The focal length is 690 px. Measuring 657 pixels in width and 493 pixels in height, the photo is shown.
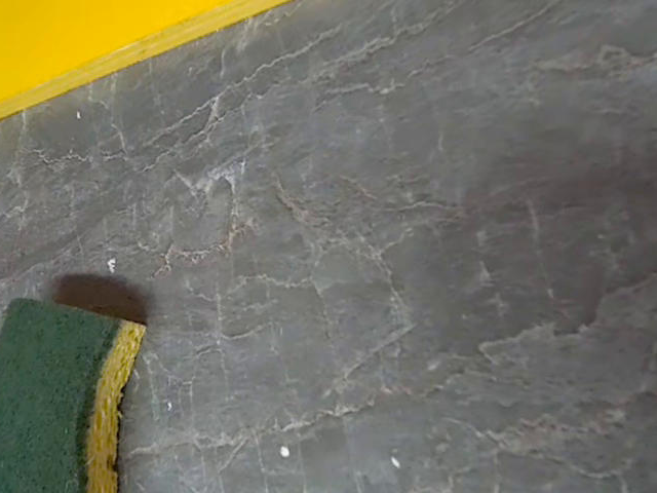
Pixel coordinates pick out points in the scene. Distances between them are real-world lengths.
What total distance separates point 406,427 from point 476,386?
0.024 metres

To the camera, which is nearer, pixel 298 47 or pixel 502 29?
pixel 502 29

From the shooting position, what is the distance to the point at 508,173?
20.0cm

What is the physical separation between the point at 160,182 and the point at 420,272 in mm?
123

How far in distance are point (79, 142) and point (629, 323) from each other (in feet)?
0.801

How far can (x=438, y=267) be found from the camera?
20.6 cm

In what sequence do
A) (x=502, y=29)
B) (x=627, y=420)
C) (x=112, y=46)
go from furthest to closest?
(x=112, y=46)
(x=502, y=29)
(x=627, y=420)

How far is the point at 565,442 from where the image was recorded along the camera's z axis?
0.584 ft

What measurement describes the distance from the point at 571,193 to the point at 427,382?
6.2 cm

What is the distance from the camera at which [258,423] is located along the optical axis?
0.228 meters

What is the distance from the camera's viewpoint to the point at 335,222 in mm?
228

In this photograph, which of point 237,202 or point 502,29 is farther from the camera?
point 237,202

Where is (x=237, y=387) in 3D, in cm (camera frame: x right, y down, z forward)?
(-3.2, 4.5, 23.5)

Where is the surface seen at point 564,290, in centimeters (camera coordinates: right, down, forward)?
(6.0, 1.0, 18.6)

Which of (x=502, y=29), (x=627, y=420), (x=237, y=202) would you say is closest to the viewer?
(x=627, y=420)

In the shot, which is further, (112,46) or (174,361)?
(112,46)

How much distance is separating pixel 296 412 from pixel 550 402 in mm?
78

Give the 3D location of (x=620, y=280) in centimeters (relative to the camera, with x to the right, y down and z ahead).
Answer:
(7.1, 0.8, 17.9)

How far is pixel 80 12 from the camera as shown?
1.039 feet

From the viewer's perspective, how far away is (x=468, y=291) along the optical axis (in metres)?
0.199

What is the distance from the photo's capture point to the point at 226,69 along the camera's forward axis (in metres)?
0.272

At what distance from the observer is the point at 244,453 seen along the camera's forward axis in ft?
0.748

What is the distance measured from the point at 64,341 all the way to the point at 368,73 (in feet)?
0.476
